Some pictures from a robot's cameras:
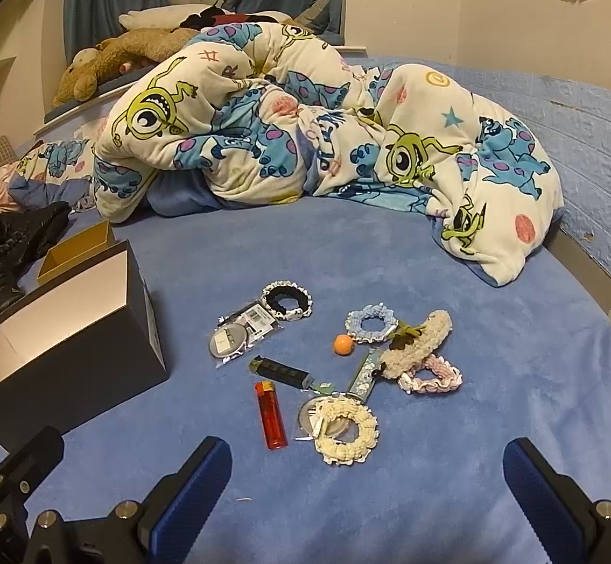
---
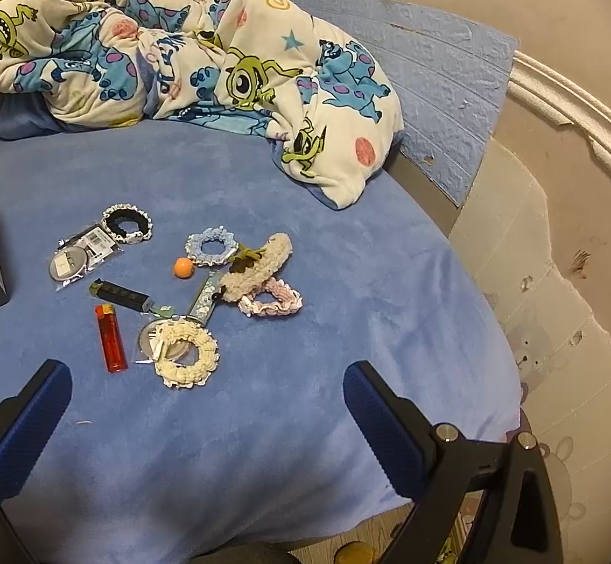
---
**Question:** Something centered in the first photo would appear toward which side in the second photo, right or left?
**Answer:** left

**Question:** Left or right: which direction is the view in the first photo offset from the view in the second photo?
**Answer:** left

